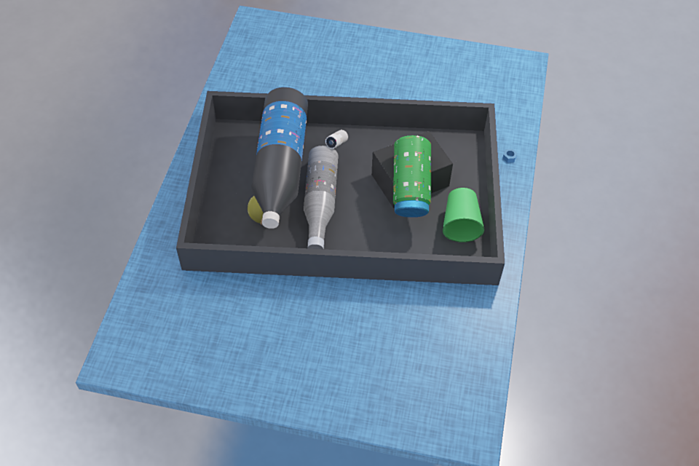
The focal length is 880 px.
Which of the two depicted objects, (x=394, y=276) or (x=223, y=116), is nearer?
(x=394, y=276)

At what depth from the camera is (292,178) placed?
163.9 centimetres

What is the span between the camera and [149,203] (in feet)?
8.397

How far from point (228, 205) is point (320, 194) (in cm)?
19.6

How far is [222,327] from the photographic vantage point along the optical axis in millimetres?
1602

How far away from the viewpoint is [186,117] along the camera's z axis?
275.8cm

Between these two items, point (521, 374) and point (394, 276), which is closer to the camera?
point (394, 276)

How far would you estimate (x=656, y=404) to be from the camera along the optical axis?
7.256ft

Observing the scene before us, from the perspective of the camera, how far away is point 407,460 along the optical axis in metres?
2.118

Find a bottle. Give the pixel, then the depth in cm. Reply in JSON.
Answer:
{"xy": [279, 152], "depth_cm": 165.6}

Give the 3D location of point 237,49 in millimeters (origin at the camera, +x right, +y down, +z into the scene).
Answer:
(-257, -422, 2026)

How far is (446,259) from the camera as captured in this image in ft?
5.262

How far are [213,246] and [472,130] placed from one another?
0.628 metres

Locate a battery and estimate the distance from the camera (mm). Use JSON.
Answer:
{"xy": [336, 139], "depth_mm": 1762}

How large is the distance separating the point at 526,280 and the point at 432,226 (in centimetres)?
77.0

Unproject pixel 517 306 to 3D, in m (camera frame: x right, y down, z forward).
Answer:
(0.311, 0.136, 1.636)

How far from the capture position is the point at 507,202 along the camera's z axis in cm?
177.6

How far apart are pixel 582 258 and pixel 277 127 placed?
1.137 m

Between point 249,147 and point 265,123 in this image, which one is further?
point 249,147
